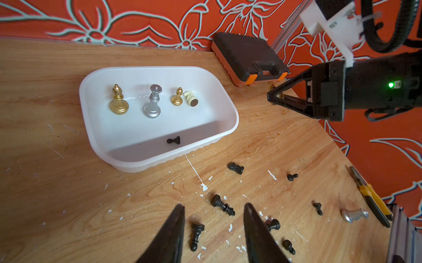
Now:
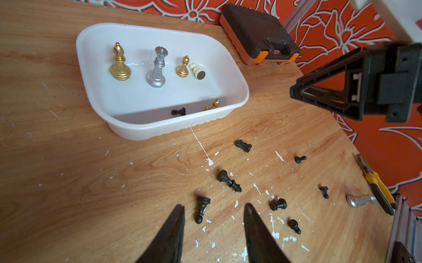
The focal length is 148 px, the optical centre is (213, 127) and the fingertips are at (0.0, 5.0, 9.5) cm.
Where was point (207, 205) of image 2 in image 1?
[202, 231]
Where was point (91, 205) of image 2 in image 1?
[91, 239]
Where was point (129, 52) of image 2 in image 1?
[127, 89]
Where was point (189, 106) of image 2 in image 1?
[183, 134]
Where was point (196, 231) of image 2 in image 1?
[191, 259]
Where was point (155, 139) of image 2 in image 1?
[151, 169]
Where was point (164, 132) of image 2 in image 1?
[160, 162]
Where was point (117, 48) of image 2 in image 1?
[116, 89]
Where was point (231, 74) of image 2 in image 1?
[222, 101]
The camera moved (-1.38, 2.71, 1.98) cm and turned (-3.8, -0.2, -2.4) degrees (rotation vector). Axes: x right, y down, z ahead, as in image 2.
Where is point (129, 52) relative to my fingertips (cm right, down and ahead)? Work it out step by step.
Same point in image 1: (127, 89)
Lens distortion: small, but non-square pixels can throw off triangulation
Depth by eye ~ 24.9 cm
Right of the camera ~ -14.1 cm
Down from the camera ~ -11.7 cm
Offset = (right, down, depth) - fingertips = (-14.1, -11.7, 24.9) - (0.0, 5.0, 9.5) = (-14.1, -16.7, 15.4) cm
If I closed now, would that point be between the fingertips? no
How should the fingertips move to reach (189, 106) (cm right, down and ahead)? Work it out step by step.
Same point in image 1: (183, 134)
Lens distortion: small, but non-square pixels can throw off triangulation
Depth by eye ~ 28.3 cm
Right of the camera ~ -4.5 cm
Down from the camera ~ -3.7 cm
Offset = (right, down, depth) - fingertips = (-4.5, -3.7, 28.3) - (0.0, 5.0, 9.5) = (-4.5, -8.7, 18.8) cm
If I closed now, would that point be between the fingertips? no
